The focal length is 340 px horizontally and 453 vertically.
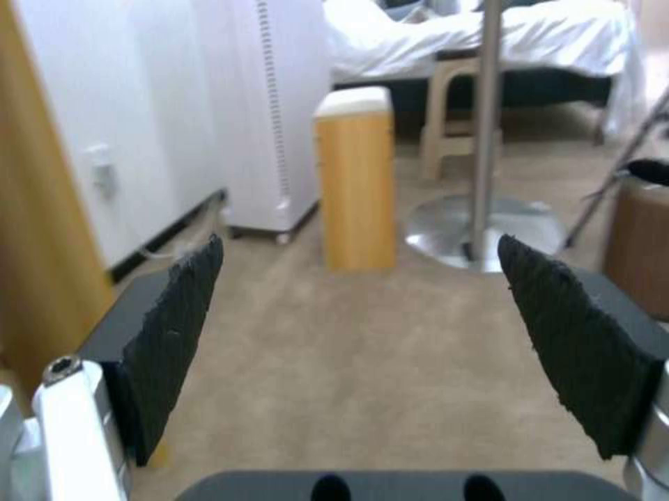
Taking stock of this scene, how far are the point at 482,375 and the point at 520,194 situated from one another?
3.115 ft

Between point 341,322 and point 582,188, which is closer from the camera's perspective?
point 341,322

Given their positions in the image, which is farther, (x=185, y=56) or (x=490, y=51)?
(x=185, y=56)

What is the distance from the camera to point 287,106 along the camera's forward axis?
4.167 feet

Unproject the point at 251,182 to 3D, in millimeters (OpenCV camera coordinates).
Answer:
(-328, -193, 1329)

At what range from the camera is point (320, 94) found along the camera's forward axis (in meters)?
1.495

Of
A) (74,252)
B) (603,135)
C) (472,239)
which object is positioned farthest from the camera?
(603,135)

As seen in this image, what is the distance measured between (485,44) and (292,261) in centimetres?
84.0

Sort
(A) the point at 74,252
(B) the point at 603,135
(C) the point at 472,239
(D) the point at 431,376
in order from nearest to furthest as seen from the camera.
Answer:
(A) the point at 74,252 < (D) the point at 431,376 < (C) the point at 472,239 < (B) the point at 603,135

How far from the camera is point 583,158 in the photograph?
172.2 centimetres

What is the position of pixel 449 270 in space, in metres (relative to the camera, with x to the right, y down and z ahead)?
(0.374, 0.055, 1.112)

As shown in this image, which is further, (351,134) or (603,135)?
(603,135)

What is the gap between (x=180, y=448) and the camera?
2.333ft

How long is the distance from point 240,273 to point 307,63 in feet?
2.248

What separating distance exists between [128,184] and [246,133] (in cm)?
51.4

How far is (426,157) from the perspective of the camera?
1.748 meters

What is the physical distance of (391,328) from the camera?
925mm

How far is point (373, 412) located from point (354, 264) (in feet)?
1.609

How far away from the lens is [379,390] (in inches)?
30.46

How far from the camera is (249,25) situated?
1.102 meters

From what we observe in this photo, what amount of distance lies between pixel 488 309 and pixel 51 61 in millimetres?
1462

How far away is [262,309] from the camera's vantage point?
105.9 centimetres

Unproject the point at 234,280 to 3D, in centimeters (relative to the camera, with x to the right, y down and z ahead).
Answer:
(-36.2, 8.8, 121.1)
